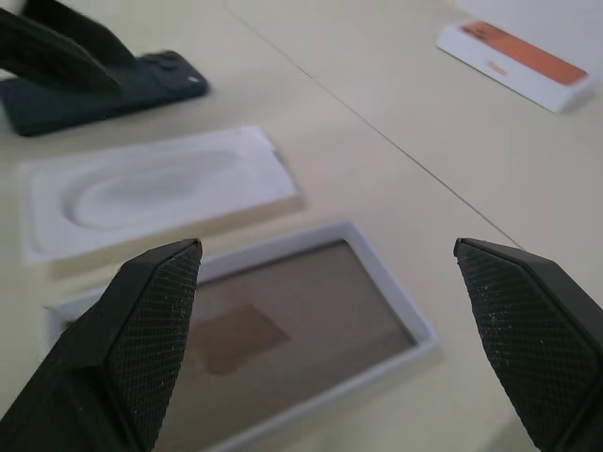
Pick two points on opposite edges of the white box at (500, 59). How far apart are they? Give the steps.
Real size ≈ 20.3 cm
Edge pixels: (441, 32), (585, 100)
Size in pixels = √((585 − 441)² + (100 − 32)²) = 159 px
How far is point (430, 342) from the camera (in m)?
0.196
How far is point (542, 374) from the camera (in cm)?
6.7
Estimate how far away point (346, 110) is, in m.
0.355
